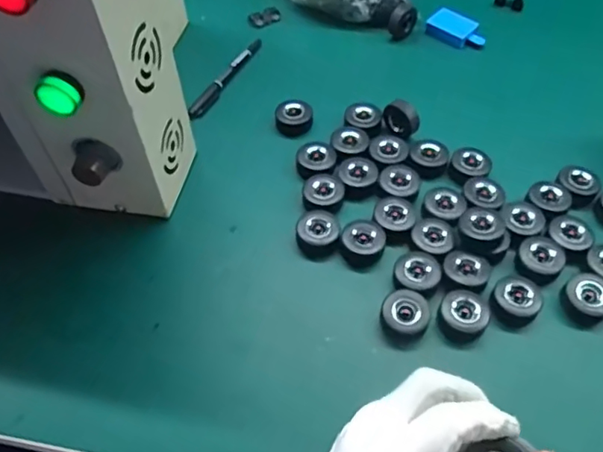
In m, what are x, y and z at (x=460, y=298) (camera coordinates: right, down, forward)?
(0.123, 0.056, 0.414)

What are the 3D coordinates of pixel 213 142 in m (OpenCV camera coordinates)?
(-0.087, -0.082, 0.540)

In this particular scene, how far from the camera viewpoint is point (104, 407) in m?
0.390

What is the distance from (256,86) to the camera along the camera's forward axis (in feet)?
1.927

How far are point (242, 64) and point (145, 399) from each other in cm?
37.2

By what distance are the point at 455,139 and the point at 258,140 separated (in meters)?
0.214

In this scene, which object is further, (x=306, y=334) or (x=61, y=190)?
(x=61, y=190)

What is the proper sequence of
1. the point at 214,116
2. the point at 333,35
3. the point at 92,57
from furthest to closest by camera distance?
the point at 333,35
the point at 214,116
the point at 92,57

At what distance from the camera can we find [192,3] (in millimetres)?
669

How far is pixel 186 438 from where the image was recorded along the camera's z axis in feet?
1.241

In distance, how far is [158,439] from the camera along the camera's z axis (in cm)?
37.9

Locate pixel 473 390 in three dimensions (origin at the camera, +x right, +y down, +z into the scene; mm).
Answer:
(99, 95, 308)

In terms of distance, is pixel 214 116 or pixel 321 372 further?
pixel 214 116

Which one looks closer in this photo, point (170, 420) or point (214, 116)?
point (170, 420)

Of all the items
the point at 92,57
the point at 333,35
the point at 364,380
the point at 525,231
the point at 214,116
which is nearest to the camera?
the point at 92,57

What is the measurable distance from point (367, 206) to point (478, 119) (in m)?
0.211

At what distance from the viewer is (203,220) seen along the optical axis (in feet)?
1.588

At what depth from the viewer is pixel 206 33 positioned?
632 mm

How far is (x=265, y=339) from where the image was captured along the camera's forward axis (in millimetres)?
422

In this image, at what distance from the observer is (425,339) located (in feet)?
1.375

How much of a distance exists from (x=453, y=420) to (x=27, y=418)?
0.947ft

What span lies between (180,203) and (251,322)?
0.445ft

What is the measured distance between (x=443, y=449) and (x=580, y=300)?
0.682ft
